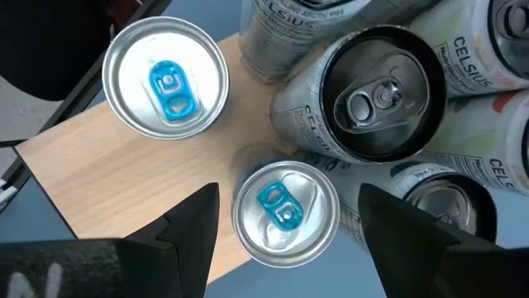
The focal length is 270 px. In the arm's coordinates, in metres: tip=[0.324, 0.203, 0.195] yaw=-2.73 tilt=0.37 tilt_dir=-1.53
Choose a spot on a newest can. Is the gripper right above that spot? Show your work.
Newest can: pixel (474, 31)
Going straight down, the gripper lands at: (286, 188)
Gap right in the picture: about 0.078 m
Gap up in the picture: about 0.069 m
Picture right, in the arm's axes = (cos(yaw), sin(yaw)) = (cos(-2.73), sin(-2.73)) = (-0.916, -0.400)
Picture up, in the arm's axes = (-sin(yaw), cos(yaw)) = (0.400, -0.916)
Move = gap right * picture right + gap up * picture up = 0.078 * (-0.916, -0.400) + 0.069 * (0.400, -0.916) = (-0.044, -0.094) m
New position = tip + move = (0.324, 0.203) + (-0.044, -0.094) = (0.280, 0.109) m
Length of the move = sqrt((-0.044)^2 + (-0.094)^2) = 0.104 m
Lined up (within 0.02 m)? 0.104 >= 0.02, so no
